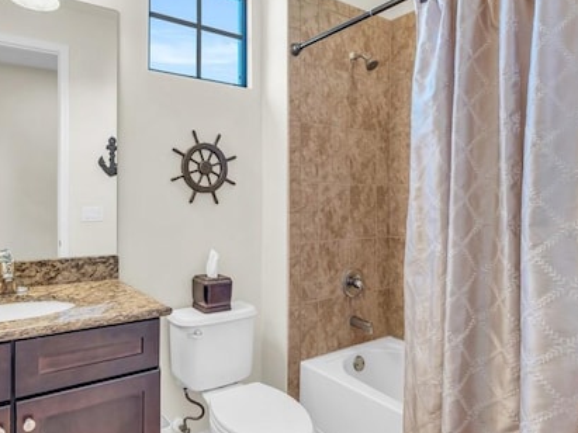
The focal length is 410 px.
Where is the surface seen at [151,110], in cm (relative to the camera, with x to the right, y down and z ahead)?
(-64, -49, 180)

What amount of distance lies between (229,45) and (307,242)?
3.75ft

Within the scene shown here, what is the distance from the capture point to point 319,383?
81.6 inches

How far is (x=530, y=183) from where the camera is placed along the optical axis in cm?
113

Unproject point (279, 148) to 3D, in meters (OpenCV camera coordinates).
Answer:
(-0.06, -0.36, 2.12)

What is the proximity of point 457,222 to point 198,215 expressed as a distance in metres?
1.18

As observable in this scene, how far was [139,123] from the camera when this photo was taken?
5.80 ft

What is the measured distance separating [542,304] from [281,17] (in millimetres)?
1705

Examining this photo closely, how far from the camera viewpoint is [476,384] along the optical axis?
1286mm

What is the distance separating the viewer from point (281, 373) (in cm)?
216

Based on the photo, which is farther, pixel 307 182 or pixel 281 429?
pixel 307 182

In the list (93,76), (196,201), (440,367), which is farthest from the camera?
(196,201)

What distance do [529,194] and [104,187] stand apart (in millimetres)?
1501

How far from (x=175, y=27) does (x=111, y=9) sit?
1.22 ft

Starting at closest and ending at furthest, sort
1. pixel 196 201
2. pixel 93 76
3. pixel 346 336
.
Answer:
1. pixel 93 76
2. pixel 196 201
3. pixel 346 336

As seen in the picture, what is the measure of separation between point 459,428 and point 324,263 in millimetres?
1079

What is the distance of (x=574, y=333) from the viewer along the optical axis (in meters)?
1.09

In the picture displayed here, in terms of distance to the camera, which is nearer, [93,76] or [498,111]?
[498,111]

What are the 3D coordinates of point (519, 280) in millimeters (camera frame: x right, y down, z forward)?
(617, 171, 1216)

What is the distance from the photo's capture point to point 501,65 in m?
1.23

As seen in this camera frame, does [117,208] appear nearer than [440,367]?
No

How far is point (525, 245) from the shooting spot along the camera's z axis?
1.14 m

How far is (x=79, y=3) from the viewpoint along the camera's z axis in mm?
1563
